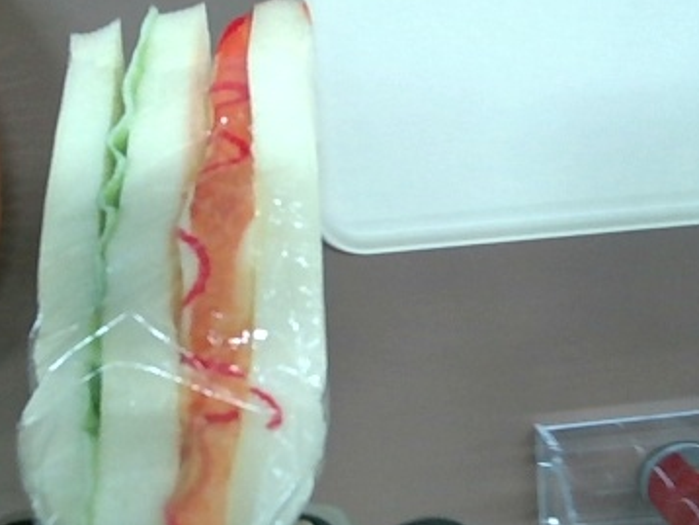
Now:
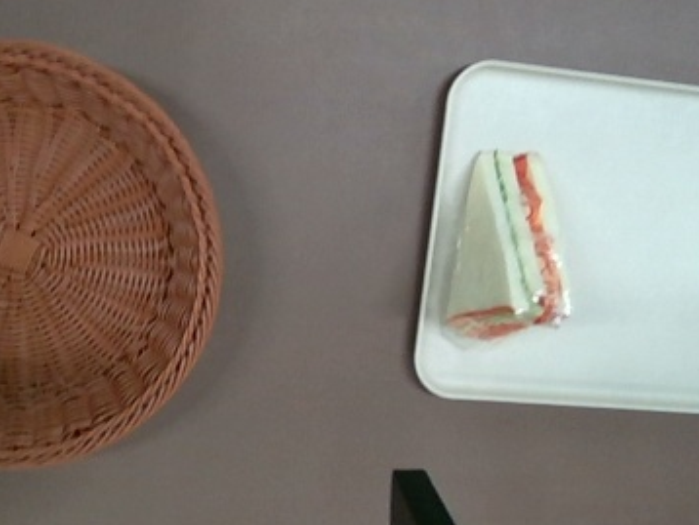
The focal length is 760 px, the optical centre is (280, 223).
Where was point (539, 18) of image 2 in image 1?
out of view
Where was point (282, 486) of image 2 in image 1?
hidden
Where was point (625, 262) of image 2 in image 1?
[595, 19]
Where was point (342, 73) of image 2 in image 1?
out of view
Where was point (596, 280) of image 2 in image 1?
[555, 53]
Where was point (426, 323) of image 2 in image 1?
hidden
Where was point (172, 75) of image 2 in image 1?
out of view
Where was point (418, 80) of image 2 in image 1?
out of view
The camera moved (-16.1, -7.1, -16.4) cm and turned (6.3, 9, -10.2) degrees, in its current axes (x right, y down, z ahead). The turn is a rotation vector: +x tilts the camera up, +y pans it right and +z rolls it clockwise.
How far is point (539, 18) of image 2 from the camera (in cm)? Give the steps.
Match in image 1: out of view, so can't triangulate
Depth by eye ~ 58.3 cm
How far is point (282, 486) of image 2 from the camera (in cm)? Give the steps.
Match in image 1: hidden, so can't triangulate
Depth by eye ~ 60.9 cm
